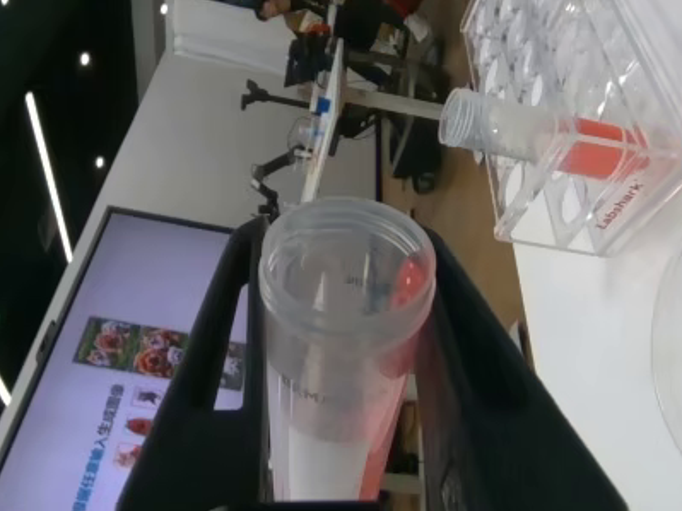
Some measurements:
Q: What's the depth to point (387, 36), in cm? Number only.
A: 391.6
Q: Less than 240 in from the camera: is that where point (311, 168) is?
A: yes
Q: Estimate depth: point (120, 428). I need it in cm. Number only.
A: 267.8
